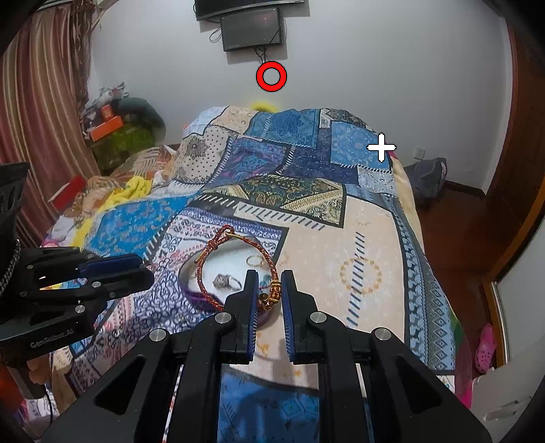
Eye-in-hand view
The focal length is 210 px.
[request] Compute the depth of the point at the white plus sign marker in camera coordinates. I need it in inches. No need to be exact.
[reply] 23 inches
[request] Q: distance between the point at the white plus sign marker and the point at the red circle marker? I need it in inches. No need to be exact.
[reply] 40 inches
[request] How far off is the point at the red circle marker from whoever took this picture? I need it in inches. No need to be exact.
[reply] 46 inches
